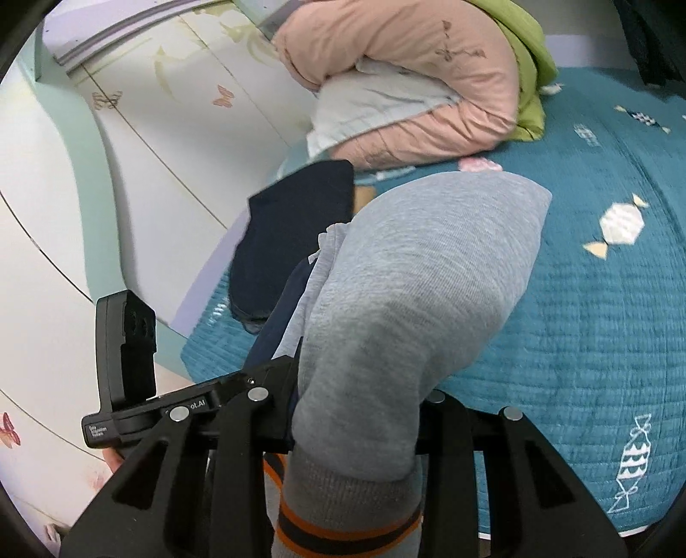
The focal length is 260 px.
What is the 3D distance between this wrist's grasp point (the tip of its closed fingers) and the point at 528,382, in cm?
19.6

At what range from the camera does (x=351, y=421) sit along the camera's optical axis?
65mm

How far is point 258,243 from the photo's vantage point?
0.451 meters

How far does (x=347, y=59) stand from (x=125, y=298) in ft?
1.862

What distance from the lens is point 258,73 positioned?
709 millimetres

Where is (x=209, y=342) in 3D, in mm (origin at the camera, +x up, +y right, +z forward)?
(-140, -301, 532)

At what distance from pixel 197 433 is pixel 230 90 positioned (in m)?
0.947

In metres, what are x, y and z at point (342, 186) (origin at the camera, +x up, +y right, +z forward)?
(0.152, -0.001, 0.406)

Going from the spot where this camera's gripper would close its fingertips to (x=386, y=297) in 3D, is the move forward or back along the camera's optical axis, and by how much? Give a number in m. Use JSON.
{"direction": "back", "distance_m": 0.052}

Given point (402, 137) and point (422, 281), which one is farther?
point (402, 137)

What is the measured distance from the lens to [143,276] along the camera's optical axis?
516mm

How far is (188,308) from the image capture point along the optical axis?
0.599 meters

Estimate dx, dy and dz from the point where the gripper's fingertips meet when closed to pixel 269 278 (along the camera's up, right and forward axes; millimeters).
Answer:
(39, -112, 257)

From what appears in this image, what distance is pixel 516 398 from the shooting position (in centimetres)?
19.0

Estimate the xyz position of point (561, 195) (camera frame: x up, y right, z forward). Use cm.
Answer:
(12.5, 32.5, 27.4)

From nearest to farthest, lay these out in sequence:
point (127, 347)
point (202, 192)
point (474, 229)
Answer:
point (474, 229) → point (127, 347) → point (202, 192)

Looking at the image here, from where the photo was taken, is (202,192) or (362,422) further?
(202,192)

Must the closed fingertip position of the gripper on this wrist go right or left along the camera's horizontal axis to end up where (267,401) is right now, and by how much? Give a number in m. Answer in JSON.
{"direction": "left", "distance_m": 0.025}

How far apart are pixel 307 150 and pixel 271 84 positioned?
1.305ft

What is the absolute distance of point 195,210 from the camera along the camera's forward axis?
0.622 m

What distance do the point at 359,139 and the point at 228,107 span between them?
0.502 metres

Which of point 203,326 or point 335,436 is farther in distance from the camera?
point 203,326

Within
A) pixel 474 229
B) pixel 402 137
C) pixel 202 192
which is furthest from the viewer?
pixel 202 192

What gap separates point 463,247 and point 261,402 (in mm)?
83

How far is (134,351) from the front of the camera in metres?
0.151

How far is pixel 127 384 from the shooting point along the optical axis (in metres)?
0.129

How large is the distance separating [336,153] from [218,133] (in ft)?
1.354
